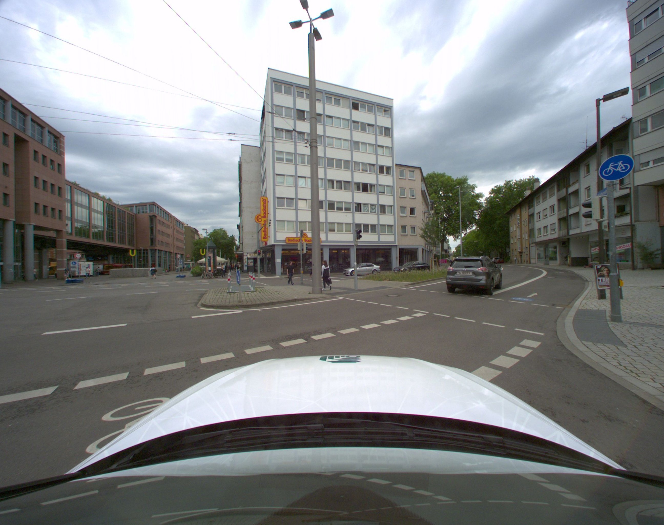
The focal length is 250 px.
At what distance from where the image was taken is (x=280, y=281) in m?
22.0

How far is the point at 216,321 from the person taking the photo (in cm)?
672

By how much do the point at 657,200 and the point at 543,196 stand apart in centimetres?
2300

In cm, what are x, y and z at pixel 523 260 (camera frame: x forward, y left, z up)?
(5293, -3987, 7)

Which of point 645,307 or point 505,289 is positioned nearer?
point 645,307

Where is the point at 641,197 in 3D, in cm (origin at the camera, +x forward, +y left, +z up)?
(2150, -2635, 543)

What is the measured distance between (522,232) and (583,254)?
2259 cm

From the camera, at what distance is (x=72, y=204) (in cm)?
4575

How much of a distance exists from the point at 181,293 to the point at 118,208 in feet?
226

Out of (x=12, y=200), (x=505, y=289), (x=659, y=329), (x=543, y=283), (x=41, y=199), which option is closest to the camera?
(x=659, y=329)

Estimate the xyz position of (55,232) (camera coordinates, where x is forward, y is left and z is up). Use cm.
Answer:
(3430, 3874, 383)

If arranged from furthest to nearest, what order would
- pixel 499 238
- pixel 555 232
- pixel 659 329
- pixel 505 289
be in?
pixel 499 238 > pixel 555 232 > pixel 505 289 > pixel 659 329

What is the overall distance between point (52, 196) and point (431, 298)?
48222 mm

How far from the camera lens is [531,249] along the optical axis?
4828cm

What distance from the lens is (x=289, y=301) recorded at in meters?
10.2

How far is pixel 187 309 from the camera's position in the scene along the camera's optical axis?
905 cm

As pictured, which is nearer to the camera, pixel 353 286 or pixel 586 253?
pixel 353 286

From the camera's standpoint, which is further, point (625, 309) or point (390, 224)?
point (390, 224)

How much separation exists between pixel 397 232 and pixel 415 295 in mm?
26360

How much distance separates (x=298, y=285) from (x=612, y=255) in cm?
3104

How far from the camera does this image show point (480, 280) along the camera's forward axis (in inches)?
400

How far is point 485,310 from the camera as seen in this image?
7.69 metres

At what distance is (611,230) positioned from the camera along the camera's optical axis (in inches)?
969
